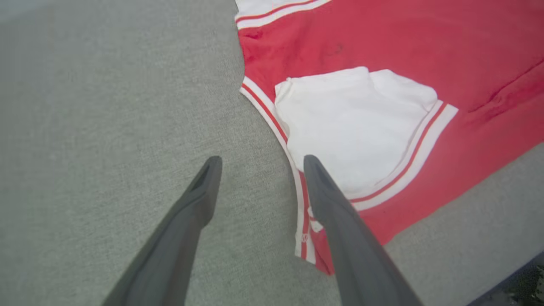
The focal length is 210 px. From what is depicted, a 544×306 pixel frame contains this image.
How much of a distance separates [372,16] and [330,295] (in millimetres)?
282

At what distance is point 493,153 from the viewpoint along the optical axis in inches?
6.88

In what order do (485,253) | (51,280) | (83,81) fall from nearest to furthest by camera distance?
(51,280) < (485,253) < (83,81)

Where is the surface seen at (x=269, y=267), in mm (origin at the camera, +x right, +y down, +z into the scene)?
(-2, 93, 155)

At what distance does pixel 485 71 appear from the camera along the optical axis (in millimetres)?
214

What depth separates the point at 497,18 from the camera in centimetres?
24.4

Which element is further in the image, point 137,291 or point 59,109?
point 59,109

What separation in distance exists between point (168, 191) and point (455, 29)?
0.352 m

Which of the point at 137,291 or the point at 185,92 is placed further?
the point at 185,92

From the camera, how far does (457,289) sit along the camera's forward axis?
0.529ft

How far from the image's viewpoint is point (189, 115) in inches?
7.36

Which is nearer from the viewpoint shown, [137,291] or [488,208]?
[137,291]

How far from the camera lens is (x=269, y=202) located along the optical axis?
0.166 m

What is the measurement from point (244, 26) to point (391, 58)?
155mm

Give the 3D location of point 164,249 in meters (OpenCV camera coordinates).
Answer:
(-0.032, 0.031, 0.060)

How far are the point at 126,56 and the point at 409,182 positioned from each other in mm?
294

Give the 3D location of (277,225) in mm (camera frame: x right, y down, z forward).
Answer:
(4, 63, 162)

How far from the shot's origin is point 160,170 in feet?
0.559

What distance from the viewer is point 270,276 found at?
154mm

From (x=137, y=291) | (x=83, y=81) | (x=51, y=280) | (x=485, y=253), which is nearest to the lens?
(x=137, y=291)

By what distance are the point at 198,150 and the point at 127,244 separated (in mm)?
89

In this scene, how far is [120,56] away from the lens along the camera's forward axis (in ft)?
0.699

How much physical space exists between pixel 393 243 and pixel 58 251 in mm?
267
